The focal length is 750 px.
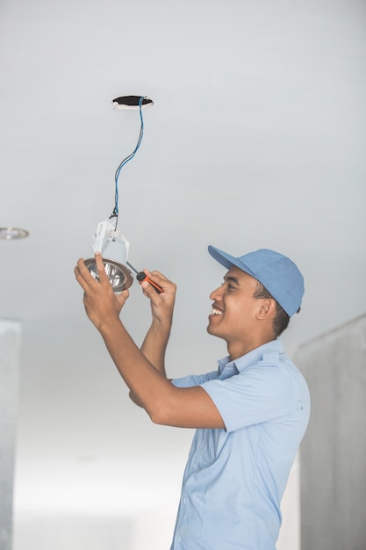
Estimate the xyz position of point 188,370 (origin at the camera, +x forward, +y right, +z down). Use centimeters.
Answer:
(581, 4, 73)

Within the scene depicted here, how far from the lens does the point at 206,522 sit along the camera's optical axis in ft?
6.08

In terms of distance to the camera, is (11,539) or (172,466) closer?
(11,539)

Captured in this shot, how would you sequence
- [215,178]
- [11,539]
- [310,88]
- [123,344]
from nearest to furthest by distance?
[123,344], [310,88], [215,178], [11,539]

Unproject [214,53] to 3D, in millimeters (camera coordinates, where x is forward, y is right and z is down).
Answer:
(2092, 88, -614)

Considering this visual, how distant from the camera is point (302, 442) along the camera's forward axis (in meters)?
5.34

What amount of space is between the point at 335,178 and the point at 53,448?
179 inches

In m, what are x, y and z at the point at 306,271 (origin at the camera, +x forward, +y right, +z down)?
(3.97, 0.65, -0.02)

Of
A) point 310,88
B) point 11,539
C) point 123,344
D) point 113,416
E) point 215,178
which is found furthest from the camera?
point 113,416

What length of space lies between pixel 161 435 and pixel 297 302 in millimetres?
4470

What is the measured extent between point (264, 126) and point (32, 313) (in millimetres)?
2630

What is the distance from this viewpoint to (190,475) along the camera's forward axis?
1.95 metres

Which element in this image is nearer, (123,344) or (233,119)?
(123,344)

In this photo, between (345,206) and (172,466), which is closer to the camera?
(345,206)

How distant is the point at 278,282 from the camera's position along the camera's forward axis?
2104mm

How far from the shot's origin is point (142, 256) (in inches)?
152

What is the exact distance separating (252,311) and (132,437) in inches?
181

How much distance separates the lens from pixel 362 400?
15.7ft

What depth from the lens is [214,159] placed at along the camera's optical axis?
279 cm

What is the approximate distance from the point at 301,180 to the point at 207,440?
130 cm

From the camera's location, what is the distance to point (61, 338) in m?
5.14

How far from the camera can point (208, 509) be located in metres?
1.86

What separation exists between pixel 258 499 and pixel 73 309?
2.82 m
